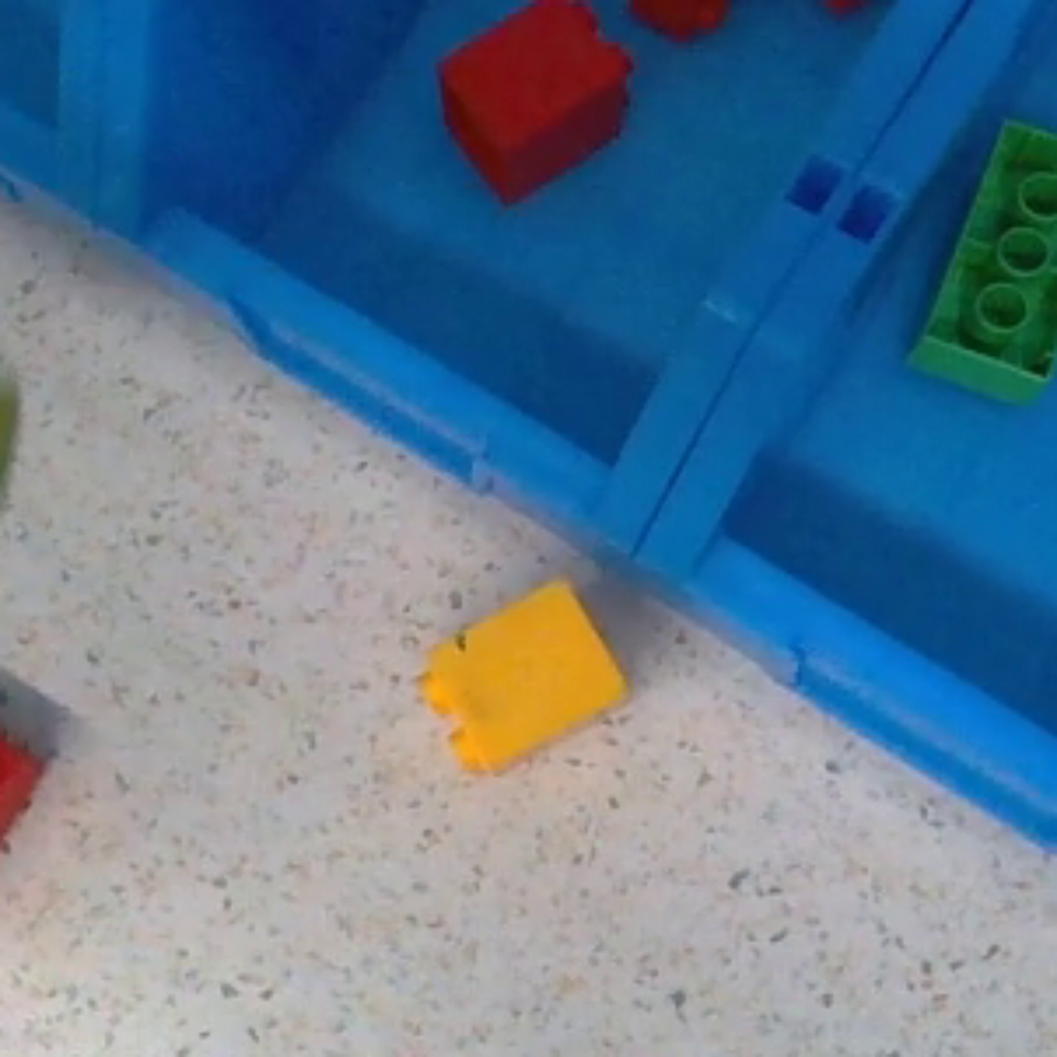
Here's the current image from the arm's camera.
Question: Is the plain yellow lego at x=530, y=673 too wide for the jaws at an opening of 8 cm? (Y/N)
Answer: N

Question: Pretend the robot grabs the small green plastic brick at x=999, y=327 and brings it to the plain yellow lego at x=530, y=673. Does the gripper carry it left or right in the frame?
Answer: left

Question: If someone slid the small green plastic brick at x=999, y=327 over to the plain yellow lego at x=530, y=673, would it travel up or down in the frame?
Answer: down

